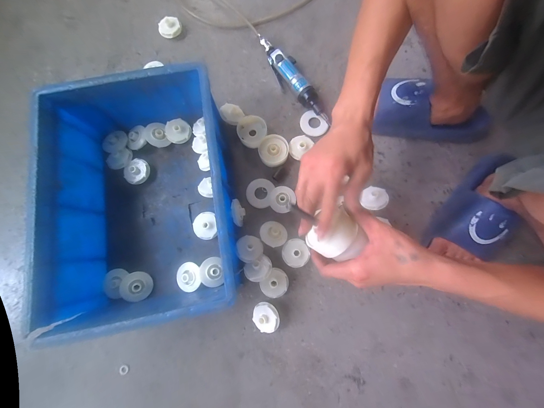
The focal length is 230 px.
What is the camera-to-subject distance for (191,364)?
1.436ft

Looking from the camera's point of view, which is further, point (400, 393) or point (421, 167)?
point (421, 167)

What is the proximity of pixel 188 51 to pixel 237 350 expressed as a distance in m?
0.691

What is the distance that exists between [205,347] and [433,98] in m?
0.631

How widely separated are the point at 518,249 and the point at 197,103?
73.2cm

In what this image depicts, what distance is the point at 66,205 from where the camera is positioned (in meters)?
0.405

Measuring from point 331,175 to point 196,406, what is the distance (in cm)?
48.3

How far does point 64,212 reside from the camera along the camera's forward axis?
0.400 metres

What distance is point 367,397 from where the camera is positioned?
426mm

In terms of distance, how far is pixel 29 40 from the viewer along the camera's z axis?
593mm

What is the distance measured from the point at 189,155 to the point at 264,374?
0.469m

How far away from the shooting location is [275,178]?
0.495 meters

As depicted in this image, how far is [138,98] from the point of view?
43.6cm

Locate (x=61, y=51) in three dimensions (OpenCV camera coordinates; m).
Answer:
(-0.533, -0.385, 0.582)

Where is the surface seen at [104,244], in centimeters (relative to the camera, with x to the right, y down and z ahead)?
(-34.3, 8.3, 47.3)

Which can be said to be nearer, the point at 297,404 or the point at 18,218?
the point at 297,404

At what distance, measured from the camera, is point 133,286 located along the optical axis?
43.6 cm

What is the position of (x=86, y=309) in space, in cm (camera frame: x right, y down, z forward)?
(-32.5, 18.5, 40.4)

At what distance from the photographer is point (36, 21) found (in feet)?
1.976

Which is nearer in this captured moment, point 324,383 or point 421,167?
point 324,383

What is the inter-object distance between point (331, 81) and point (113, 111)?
0.470 metres
